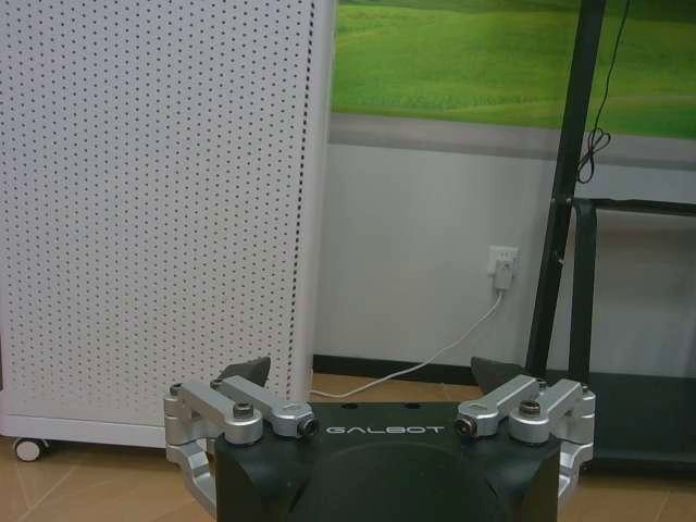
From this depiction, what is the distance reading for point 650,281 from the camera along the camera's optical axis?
1.270 m

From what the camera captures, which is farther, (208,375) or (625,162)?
(625,162)

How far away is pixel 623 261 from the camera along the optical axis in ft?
4.136

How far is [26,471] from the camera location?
786 mm

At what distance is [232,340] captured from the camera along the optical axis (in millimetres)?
761

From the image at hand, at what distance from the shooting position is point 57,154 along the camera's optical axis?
711 millimetres

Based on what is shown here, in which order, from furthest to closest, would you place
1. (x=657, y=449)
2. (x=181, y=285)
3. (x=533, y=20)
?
(x=533, y=20) > (x=657, y=449) > (x=181, y=285)

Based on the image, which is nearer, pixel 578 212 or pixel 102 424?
pixel 102 424

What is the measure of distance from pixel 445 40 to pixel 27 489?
53.99 inches

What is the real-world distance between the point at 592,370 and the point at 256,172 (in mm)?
1190

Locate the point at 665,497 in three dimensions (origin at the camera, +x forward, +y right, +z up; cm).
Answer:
(86.6, 64.0, -46.5)

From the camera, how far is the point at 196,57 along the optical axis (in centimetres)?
68.5

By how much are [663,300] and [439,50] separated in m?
0.992

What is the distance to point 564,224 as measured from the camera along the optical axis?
3.625 feet

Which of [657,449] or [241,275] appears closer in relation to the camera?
[241,275]

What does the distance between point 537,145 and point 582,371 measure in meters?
0.632

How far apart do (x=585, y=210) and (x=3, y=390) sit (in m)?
1.257

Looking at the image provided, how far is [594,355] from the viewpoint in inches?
51.51

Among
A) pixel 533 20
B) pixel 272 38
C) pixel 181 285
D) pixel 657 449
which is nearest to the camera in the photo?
pixel 272 38

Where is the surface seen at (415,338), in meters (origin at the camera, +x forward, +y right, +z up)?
(1.310, 0.201, -0.215)

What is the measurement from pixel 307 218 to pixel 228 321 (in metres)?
0.229

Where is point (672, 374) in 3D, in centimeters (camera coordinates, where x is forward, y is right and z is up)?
(131.3, 99.7, -32.8)

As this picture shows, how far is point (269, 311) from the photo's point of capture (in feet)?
2.468
